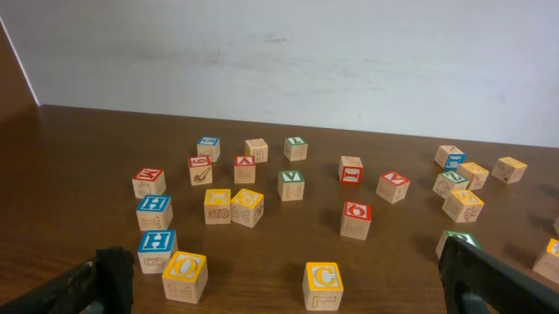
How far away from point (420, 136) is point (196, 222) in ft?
1.625

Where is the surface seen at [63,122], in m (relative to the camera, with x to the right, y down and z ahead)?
(-0.426, -0.069, 0.571)

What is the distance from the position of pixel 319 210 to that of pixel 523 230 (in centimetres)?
26.6

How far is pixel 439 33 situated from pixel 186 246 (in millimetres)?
543

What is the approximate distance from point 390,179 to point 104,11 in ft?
1.919

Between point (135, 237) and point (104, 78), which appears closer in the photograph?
point (135, 237)

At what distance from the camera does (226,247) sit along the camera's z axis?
0.321 metres

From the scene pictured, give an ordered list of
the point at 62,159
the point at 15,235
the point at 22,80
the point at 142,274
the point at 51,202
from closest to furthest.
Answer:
the point at 142,274 < the point at 15,235 < the point at 51,202 < the point at 62,159 < the point at 22,80

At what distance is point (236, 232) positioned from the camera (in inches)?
13.44

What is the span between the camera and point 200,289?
26.6 centimetres

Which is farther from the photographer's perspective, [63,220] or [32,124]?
[32,124]

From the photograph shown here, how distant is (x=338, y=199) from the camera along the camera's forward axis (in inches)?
16.12

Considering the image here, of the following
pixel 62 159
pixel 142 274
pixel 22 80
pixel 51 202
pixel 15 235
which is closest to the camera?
pixel 142 274

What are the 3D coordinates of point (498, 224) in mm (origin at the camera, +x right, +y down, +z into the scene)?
(289, 89, 386)

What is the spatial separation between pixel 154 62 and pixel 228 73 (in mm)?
148

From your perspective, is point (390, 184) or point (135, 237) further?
point (390, 184)

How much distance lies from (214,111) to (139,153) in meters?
0.195

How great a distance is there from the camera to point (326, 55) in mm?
554

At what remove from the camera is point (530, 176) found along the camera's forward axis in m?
0.505

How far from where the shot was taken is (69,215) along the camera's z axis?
34.7 cm

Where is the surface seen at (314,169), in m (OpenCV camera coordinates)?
(0.057, 0.020, 0.478)

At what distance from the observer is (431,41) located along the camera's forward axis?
20.92 inches

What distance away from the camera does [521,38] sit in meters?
0.519
